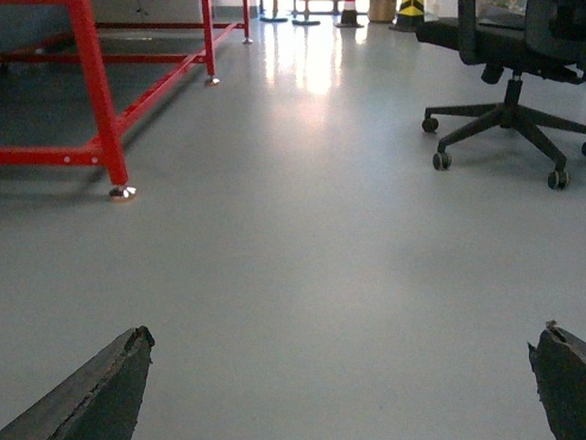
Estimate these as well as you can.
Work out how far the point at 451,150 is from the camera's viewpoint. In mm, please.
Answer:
1801 millimetres
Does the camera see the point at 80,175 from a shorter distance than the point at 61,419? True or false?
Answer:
false
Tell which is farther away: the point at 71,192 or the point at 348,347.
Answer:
the point at 71,192
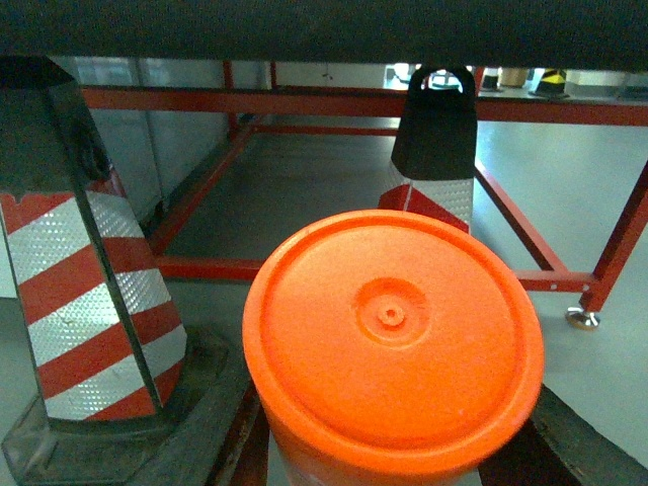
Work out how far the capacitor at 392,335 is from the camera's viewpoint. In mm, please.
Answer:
65 millimetres
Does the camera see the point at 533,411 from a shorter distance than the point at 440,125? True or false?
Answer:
true
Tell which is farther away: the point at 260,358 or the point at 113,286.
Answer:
the point at 113,286
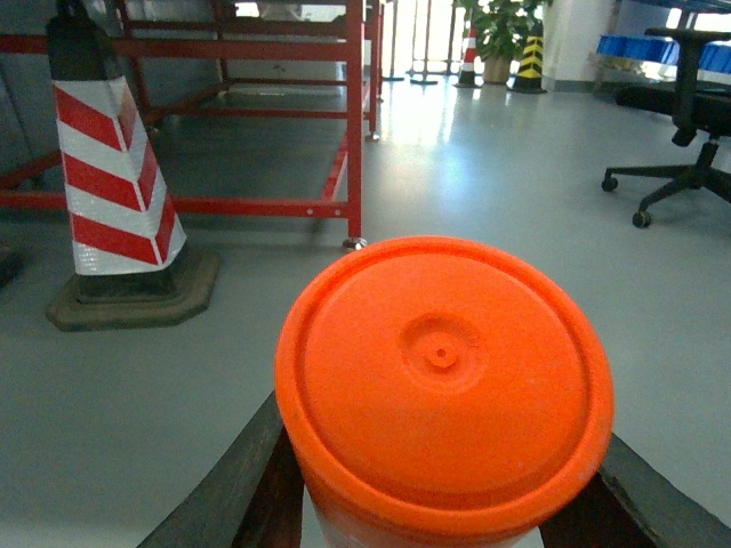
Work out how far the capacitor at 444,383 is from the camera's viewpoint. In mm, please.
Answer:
64 millimetres
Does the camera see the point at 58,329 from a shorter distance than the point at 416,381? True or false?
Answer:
false
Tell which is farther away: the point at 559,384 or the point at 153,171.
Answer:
the point at 153,171
